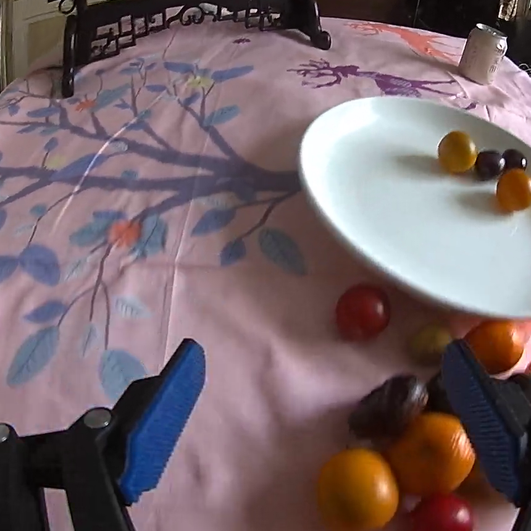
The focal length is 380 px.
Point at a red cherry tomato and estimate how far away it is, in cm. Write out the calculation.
Position in the image: (360, 309)
Edge pixels: (362, 284), (362, 340)
Apparent size = 340 - 284 = 56 px
Physical size ≈ 3.1 cm
Depth = focal length * physical size / apparent size = 380 * 3.1 / 56 = 21.0 cm
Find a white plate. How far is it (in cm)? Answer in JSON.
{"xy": [430, 228], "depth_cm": 27.4}
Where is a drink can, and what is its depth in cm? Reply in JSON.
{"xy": [484, 49], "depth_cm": 49.0}
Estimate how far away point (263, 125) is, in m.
0.340
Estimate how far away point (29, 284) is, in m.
0.196
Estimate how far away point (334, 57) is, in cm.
49.4
